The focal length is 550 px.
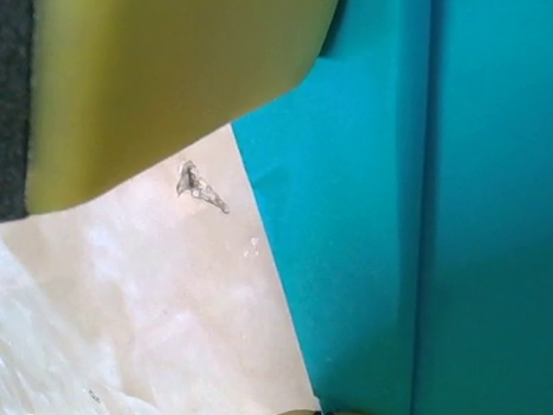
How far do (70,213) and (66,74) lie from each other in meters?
0.096

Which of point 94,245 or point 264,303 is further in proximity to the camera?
point 94,245

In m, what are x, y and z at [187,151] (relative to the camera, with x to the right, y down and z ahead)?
(-0.015, -0.010, 0.099)

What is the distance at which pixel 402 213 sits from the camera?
0.069 m

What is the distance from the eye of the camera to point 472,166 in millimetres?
61

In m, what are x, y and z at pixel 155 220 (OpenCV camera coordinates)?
(-0.024, 0.003, 0.111)

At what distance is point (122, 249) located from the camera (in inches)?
4.81

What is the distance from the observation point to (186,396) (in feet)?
0.395

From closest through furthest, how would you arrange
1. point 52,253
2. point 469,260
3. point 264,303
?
point 469,260, point 264,303, point 52,253

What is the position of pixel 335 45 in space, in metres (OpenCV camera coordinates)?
(0.007, -0.020, 0.068)

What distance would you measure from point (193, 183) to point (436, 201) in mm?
48

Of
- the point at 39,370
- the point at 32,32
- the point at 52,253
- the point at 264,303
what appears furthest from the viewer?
the point at 39,370

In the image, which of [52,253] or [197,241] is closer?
[197,241]

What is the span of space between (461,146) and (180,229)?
0.060 metres

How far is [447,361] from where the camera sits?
0.070m

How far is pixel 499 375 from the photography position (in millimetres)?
66

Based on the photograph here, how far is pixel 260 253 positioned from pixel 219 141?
2.0 centimetres

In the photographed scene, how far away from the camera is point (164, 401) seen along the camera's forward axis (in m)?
0.128

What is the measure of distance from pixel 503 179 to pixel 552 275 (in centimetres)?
1.2

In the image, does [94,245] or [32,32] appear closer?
[32,32]

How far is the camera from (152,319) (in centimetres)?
12.1

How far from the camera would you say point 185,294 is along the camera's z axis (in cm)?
11.0

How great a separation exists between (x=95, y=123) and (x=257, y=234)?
4.7cm
